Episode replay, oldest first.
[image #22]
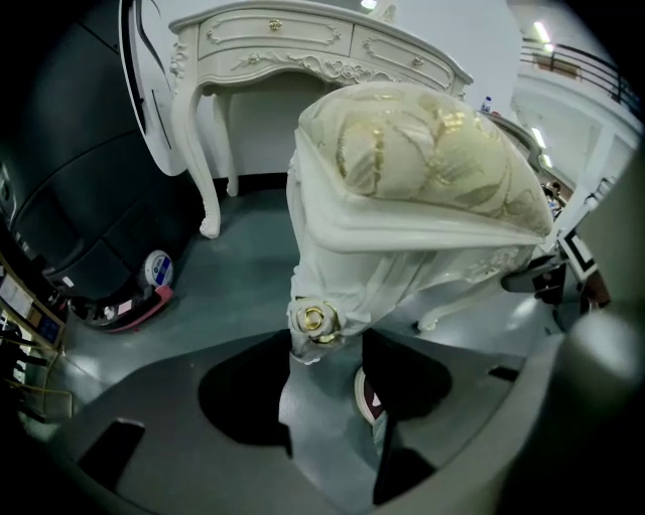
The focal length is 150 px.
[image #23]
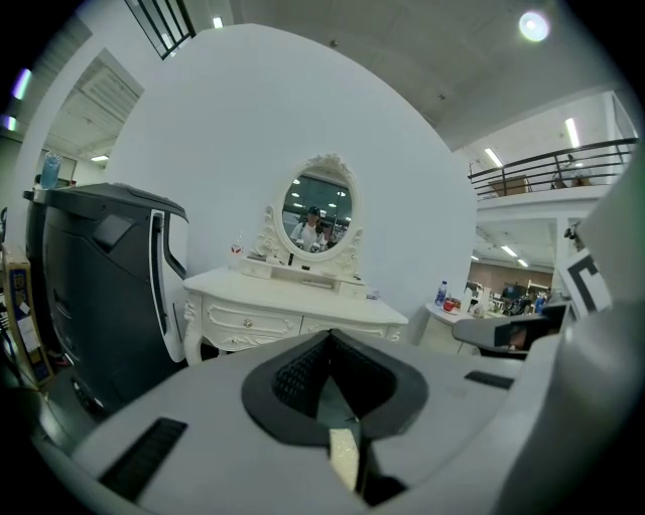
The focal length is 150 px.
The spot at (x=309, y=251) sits 96.5 centimetres from the camera.
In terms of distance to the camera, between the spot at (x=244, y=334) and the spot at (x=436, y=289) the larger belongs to the spot at (x=436, y=289).
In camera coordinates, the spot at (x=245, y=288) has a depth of 60.3 centimetres.
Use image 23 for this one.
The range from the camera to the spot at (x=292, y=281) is 87.2 centimetres.
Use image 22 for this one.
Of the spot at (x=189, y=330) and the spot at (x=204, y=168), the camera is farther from the spot at (x=204, y=168).
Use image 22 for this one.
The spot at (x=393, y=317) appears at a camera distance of 41.6 centimetres.
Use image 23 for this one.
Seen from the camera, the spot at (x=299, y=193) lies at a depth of 92.5 centimetres.
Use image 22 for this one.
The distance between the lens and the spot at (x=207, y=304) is 35.5 centimetres.
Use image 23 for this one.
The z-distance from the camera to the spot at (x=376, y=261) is 102.9 centimetres.
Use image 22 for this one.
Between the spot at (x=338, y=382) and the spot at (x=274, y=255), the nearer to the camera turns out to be the spot at (x=338, y=382).
